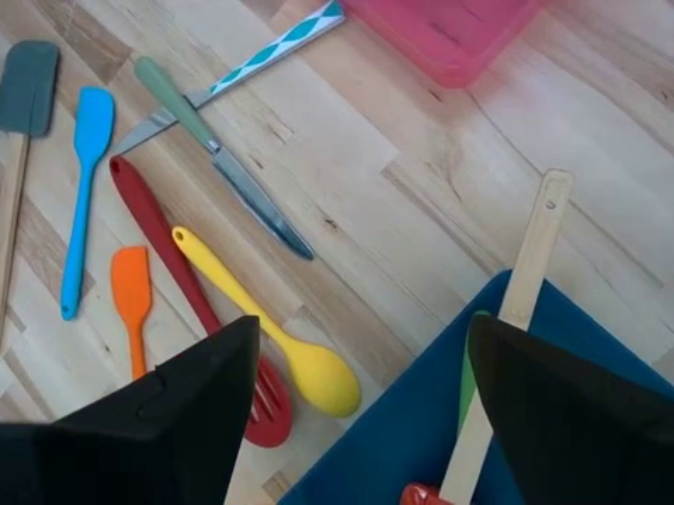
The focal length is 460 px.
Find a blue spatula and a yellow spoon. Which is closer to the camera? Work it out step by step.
Blue spatula: at (96, 100), depth ≈ 39.6 cm
Yellow spoon: at (325, 378), depth ≈ 34.1 cm
Compare the depths: 34.1 < 39.6
Closer: yellow spoon
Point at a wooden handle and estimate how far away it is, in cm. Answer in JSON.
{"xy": [3, 260], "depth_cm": 43.1}
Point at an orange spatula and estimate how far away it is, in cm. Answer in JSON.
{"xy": [131, 281], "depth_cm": 39.0}
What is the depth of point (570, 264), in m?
0.298
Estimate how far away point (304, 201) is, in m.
0.349
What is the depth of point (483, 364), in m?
0.098
